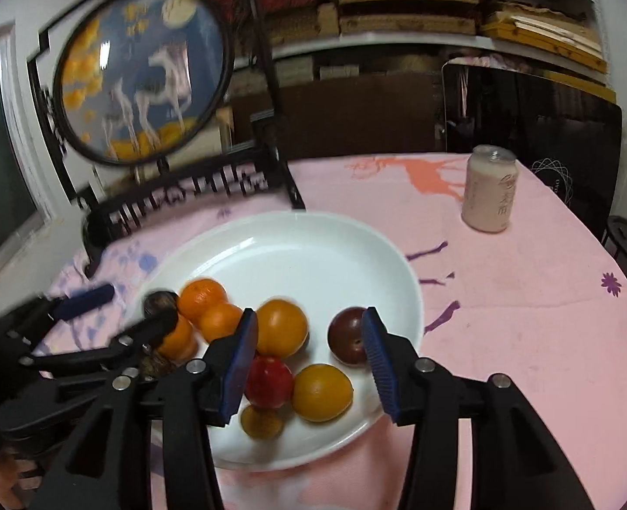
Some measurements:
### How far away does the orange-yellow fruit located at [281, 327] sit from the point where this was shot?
Depth: 15.3 centimetres.

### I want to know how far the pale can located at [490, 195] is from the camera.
Roughly 23.8 centimetres.

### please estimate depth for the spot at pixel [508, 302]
Its depth is about 18.7 centimetres.

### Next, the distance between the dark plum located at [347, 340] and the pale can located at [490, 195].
Approximately 22.1 centimetres.

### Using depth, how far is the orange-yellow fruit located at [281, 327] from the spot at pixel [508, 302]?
Roughly 19.2 centimetres.

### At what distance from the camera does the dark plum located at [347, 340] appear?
15.5 centimetres.

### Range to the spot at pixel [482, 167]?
The spot at pixel [482, 167] sits about 23.2 centimetres away.

